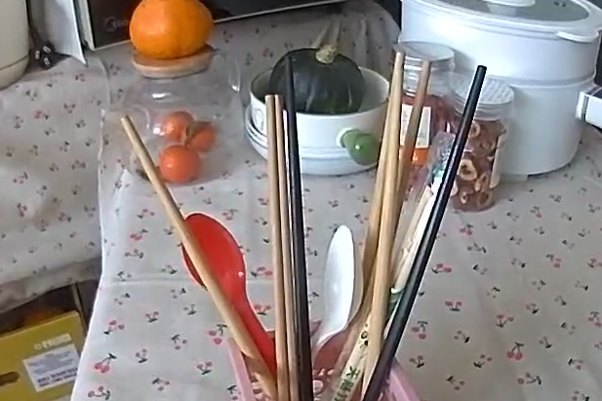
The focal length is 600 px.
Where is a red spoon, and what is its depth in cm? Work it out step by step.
Position in the image: (222, 253)
Edge pixels: (201, 213), (275, 349)
Size in the image = sqrt((275 - 201)^2 + (349 - 213)^2) = 155 px
Actual size: about 7.7 cm
Depth = focal length * actual size / size in the image = 600 * 7.7 / 155 = 29.8 cm
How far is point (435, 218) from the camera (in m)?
0.262
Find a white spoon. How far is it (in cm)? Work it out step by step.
Position in the image: (342, 279)
Edge pixels: (332, 338), (349, 226)
Size in the image = sqrt((349 - 332)^2 + (338 - 226)^2) = 113 px
Actual size: about 5.7 cm
Depth = focal length * actual size / size in the image = 600 * 5.7 / 113 = 30.3 cm
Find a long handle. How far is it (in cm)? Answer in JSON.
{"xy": [239, 337], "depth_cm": 29.5}
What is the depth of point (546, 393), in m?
0.390
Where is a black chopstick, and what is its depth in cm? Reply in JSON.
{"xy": [451, 170], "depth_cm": 25.7}
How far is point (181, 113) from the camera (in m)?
0.596
